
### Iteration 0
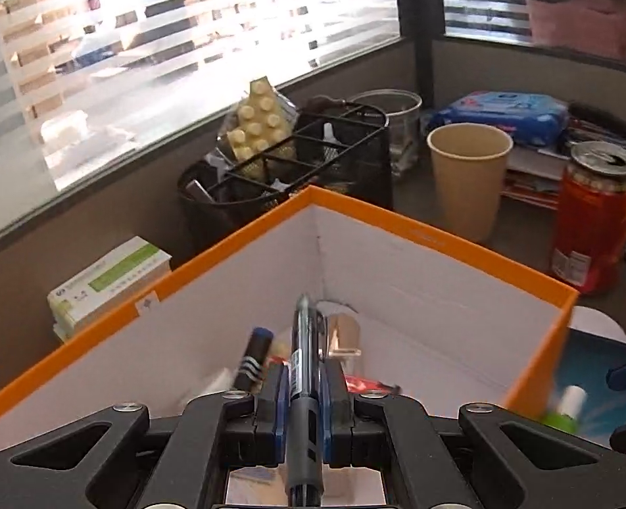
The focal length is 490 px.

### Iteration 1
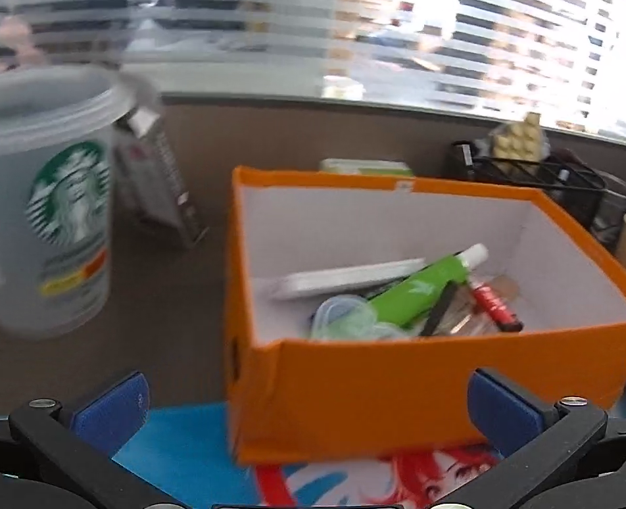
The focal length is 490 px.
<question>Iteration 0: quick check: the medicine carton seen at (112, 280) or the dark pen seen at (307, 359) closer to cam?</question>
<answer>The nearer one is the dark pen.</answer>
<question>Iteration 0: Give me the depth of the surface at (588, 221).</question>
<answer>12.6 inches.</answer>
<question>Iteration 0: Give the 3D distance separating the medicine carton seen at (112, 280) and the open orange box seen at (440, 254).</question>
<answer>That's roughly 9.2 inches.</answer>
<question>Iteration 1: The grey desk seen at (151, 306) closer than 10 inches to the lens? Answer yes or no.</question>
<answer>No.</answer>
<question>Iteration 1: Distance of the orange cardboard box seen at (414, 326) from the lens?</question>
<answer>Maybe 14.1 inches.</answer>
